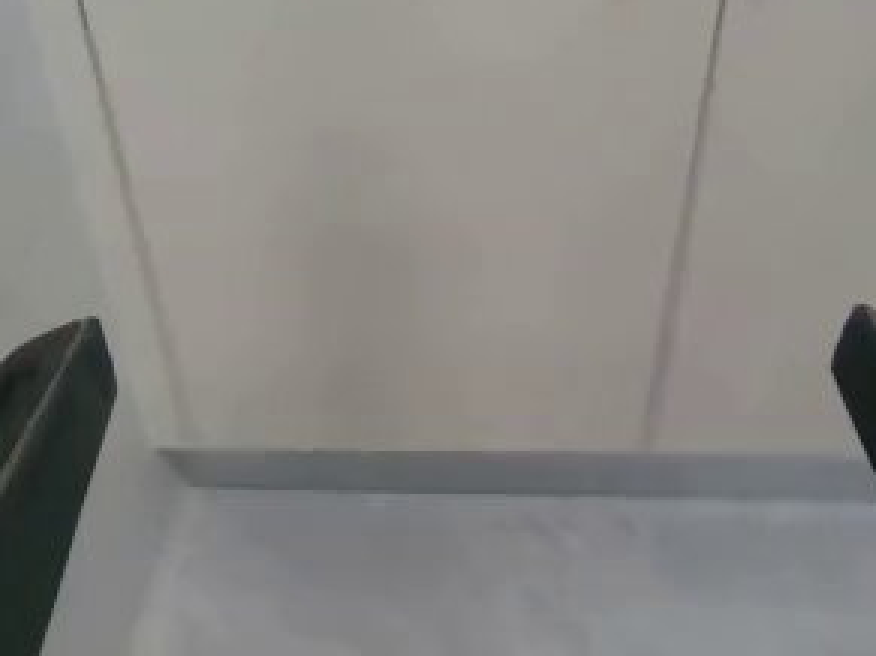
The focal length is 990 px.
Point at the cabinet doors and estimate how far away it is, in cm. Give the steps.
Location: (410, 109)
Edges: (112, 144), (693, 144)
Apparent size = 693 - 112 = 581 px
Actual size ≈ 34.0 cm
Distance = focal length * actual size / apparent size = 990 * 34.0 / 581 = 57.9 cm
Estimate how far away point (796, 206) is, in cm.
59.6
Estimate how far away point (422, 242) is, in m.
0.621
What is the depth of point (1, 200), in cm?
51.0
